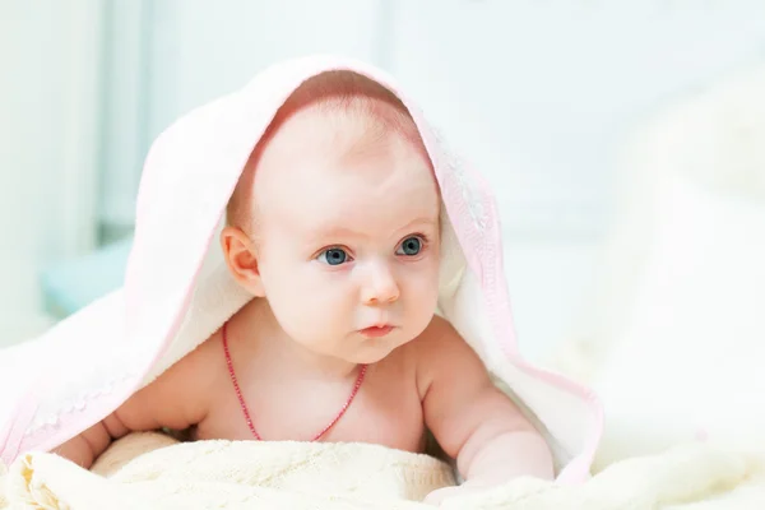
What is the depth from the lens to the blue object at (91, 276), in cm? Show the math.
Edge pixels: (40, 281), (130, 249)
True size parallel to the image plane ≈ 7.3 cm
Apparent size = √((130 − 40)² + (281 − 249)²) = 96 px
Focal length ≈ 1710 px
Distance = focal length × true size / apparent size = 1710 × 7.3 / 96 = 130.0 cm
